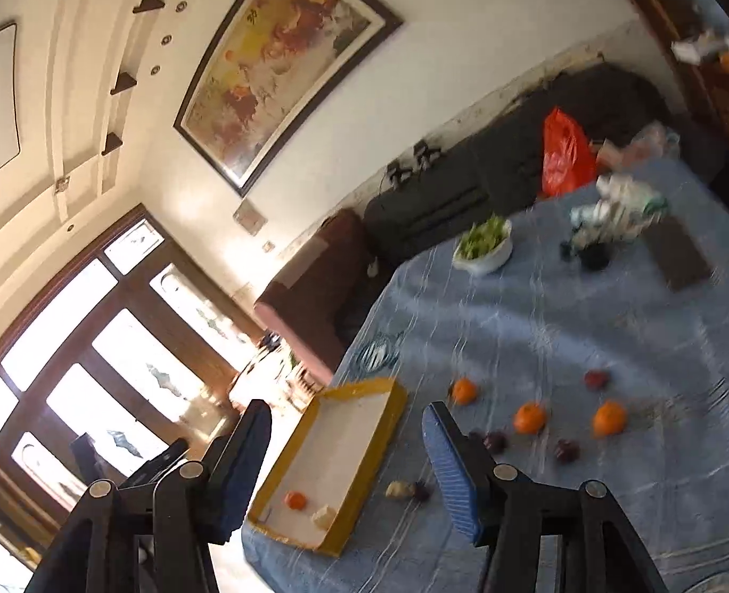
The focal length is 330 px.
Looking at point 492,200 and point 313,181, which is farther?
point 313,181

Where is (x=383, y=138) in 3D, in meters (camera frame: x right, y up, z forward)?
(0.123, 0.964, 1.828)

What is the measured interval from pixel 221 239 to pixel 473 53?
277.9 centimetres

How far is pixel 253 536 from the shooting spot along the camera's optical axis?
0.470 meters

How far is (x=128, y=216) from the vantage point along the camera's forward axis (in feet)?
9.703

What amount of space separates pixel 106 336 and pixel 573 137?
3730mm

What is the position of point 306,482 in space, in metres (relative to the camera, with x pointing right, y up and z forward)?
(-0.105, -0.345, 0.530)

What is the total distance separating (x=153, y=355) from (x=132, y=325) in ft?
1.258

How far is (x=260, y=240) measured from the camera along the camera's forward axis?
2866 mm

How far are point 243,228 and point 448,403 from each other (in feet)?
9.147

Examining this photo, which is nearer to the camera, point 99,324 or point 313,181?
point 313,181

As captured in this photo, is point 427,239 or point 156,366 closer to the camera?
point 427,239

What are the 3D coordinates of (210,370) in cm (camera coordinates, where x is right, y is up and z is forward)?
(-165.3, -78.1, 317.9)

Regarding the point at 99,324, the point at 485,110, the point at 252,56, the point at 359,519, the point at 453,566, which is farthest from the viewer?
the point at 99,324

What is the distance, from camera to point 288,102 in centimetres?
184.7

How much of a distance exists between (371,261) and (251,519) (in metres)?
1.735

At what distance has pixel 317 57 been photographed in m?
1.573

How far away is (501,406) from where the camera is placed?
15.79 inches

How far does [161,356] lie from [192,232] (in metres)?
1.369

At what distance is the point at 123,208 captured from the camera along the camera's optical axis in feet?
9.470

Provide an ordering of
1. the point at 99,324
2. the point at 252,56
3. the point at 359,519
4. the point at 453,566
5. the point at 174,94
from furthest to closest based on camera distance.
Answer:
the point at 99,324
the point at 174,94
the point at 252,56
the point at 359,519
the point at 453,566

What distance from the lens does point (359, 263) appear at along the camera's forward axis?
2.074 metres

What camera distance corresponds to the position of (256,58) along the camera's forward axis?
5.491 ft
